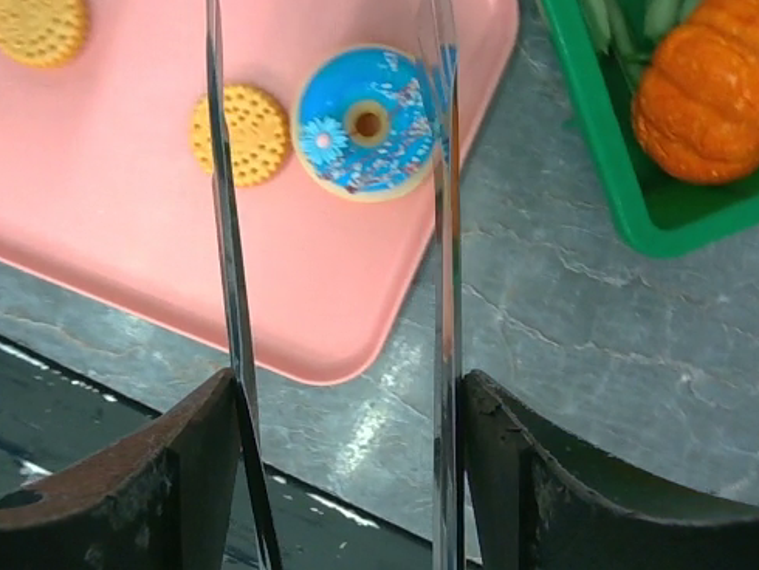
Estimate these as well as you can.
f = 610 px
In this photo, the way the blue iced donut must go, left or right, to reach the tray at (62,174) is left.
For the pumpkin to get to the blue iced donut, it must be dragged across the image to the left.
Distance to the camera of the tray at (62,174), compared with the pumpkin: farther.
